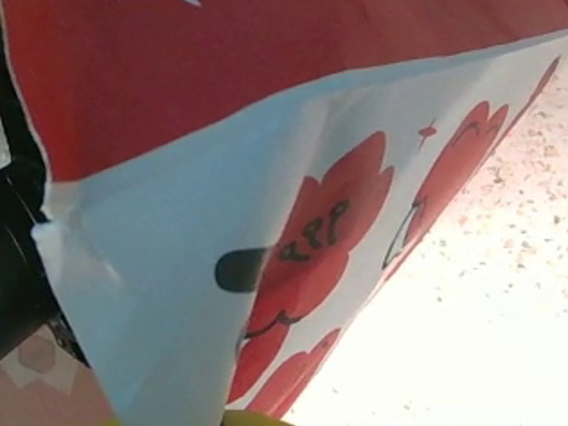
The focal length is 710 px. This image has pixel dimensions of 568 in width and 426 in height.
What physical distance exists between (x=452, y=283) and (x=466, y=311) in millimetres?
14

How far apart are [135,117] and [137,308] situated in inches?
0.80

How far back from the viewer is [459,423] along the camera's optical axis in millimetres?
333

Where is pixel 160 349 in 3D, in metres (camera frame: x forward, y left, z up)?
(0.069, 0.012, -0.014)

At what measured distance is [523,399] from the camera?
316mm

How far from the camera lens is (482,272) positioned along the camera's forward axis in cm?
31.2

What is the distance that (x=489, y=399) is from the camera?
0.32 m

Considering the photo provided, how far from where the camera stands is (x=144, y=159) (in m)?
0.07

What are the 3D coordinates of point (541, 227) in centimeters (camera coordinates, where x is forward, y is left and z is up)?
(29.6, -10.1, -0.5)

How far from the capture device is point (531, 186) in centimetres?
29.4

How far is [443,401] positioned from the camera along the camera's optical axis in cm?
33.5

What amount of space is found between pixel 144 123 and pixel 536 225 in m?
0.25

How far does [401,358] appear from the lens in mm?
339

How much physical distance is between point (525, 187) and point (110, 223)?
0.25 metres

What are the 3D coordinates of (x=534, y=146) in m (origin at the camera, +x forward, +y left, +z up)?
(0.290, -0.097, 0.026)

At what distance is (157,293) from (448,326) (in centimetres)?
27.1

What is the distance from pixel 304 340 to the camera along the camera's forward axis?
0.472 ft
